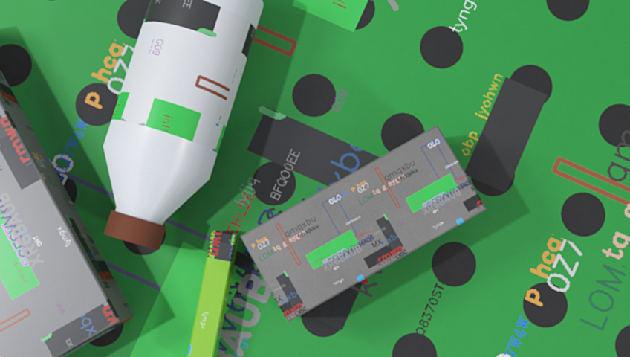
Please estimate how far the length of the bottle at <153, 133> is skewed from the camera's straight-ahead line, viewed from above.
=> Around 18 deg
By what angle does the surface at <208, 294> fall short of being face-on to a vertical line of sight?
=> Around 0 deg
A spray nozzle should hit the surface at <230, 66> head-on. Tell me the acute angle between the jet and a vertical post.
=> Around 59 deg
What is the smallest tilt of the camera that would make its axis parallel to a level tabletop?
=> Around 84 deg
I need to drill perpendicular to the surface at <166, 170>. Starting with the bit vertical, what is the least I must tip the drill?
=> Around 38 deg
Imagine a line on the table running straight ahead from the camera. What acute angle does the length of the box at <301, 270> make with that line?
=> Around 62 deg
